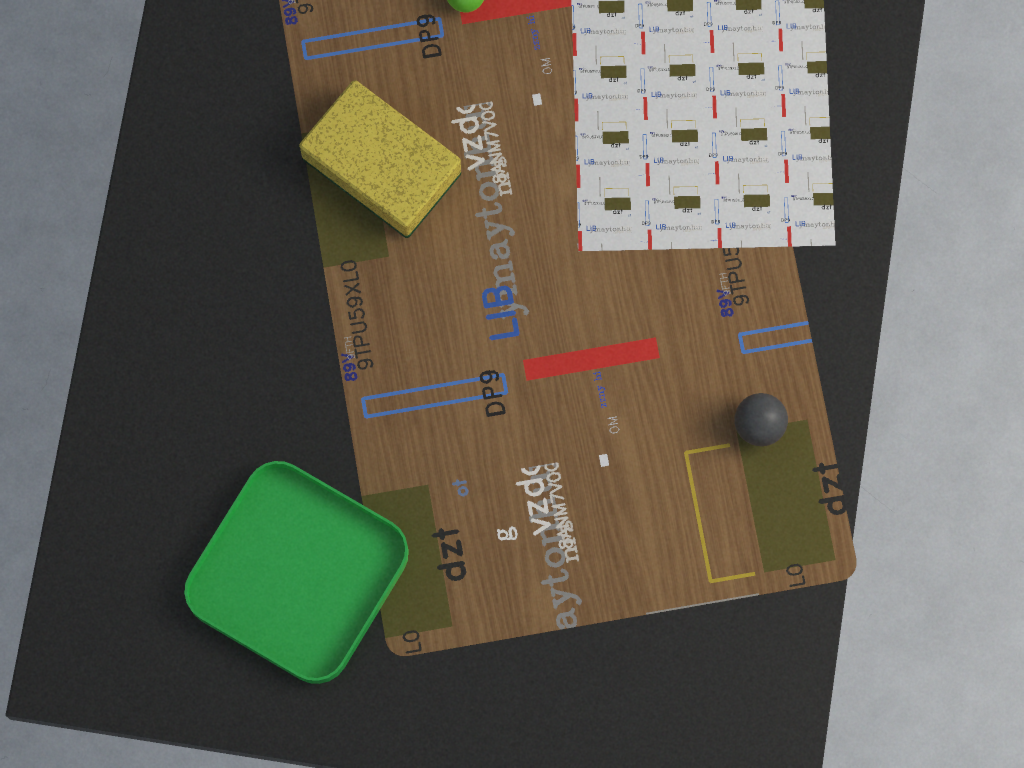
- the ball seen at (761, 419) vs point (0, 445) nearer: The ball seen at (761, 419)
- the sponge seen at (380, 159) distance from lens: 2.55 metres
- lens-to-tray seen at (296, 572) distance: 2.51 metres
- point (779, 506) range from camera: 2.52 metres
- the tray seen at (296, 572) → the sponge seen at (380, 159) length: 0.34 metres
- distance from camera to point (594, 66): 2.61 metres
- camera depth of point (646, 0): 2.62 metres
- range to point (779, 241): 2.57 metres
